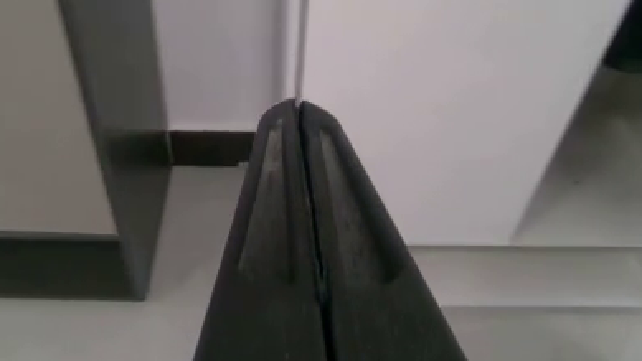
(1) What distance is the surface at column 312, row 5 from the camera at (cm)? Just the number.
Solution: 42.1
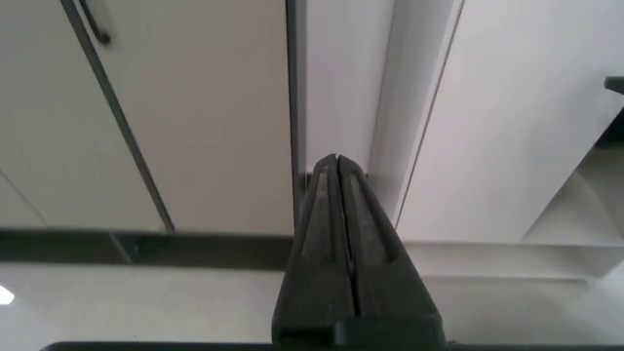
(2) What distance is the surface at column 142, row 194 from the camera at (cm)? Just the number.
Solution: 56.1
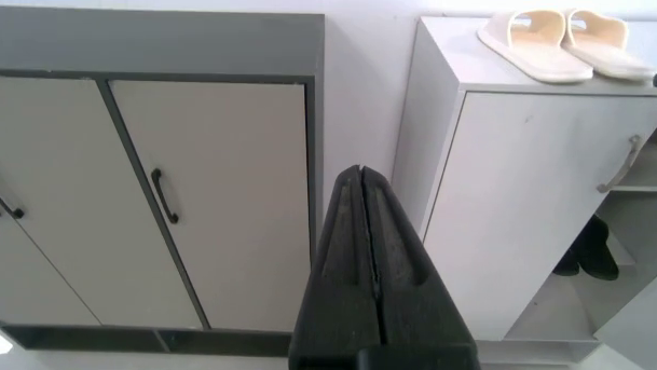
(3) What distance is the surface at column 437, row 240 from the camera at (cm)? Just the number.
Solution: 59.4
